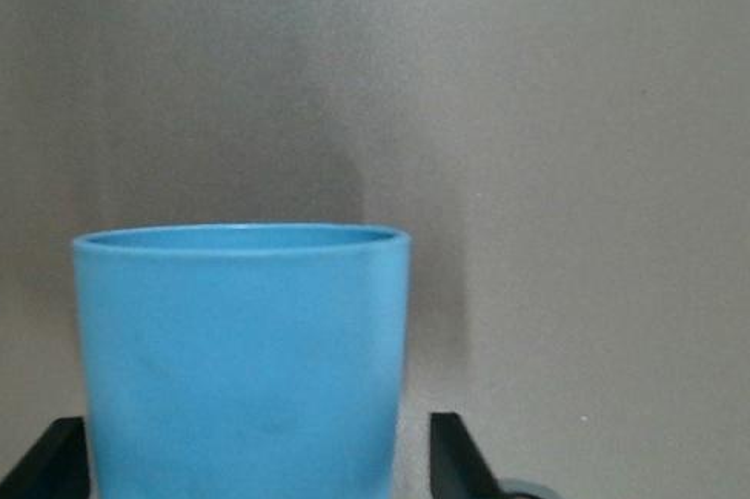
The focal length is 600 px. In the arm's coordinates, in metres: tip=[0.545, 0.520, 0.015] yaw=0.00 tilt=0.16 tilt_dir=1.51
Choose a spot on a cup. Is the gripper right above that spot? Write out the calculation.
Cup: at (243, 395)
Spot straight below the gripper: (259, 436)
Gap right in the image ≈ -0.001 m
Gap up in the image ≈ 0.023 m
Image right, in the arm's axes = (cos(yaw), sin(yaw)) = (cos(0.00), sin(0.00)) = (1.000, 0.000)
Image up, in the arm's axes = (-sin(yaw), cos(yaw)) = (0.000, 1.000)
Move = gap right · image right + gap up · image up = -0.001 · (1.000, 0.000) + 0.023 · (0.000, 1.000) = (-0.001, 0.023) m
Goal = tip + move = (0.545, 0.520) + (-0.001, 0.023) = (0.544, 0.543) m
Distance to move = √((-0.001)² + 0.023²) = 0.023 m
Lined up (within 0.02 m)? 0.023 ≥ 0.02, so no
